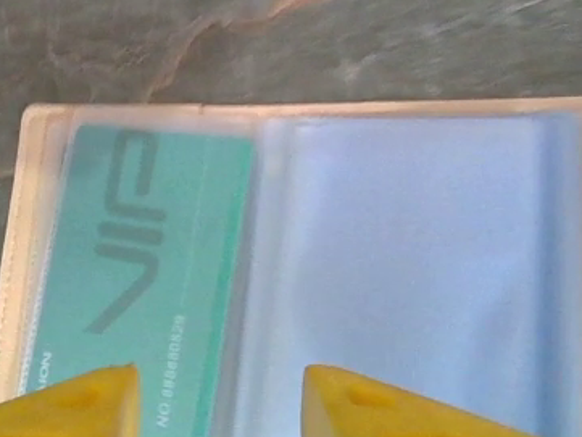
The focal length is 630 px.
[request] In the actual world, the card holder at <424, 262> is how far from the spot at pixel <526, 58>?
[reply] 52mm.
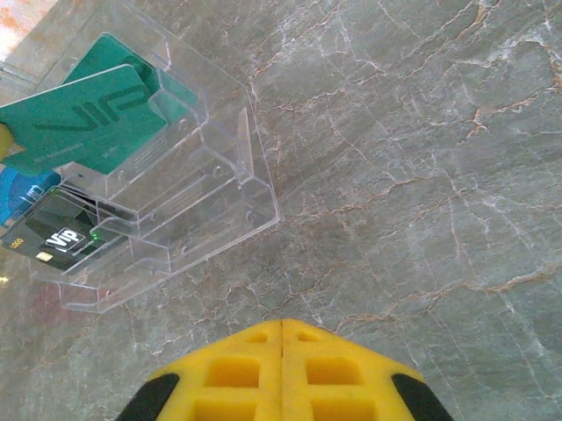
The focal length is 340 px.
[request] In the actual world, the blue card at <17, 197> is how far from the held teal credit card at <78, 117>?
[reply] 101mm.
